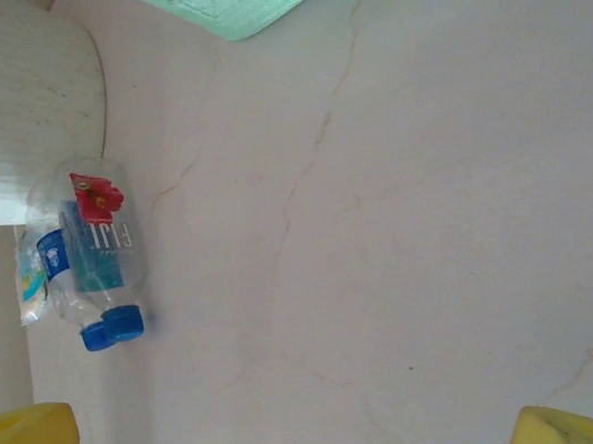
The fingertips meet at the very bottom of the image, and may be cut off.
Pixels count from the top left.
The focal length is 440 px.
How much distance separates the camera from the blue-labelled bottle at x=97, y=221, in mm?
364 millimeters
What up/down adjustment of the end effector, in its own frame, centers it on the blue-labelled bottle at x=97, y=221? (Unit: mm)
56 millimeters down
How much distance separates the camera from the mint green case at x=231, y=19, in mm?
257 millimeters
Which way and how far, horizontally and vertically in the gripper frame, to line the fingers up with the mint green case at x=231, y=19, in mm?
37 millimeters left, then 88 millimeters up
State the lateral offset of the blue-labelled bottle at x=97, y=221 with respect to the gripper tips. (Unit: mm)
163 millimeters left
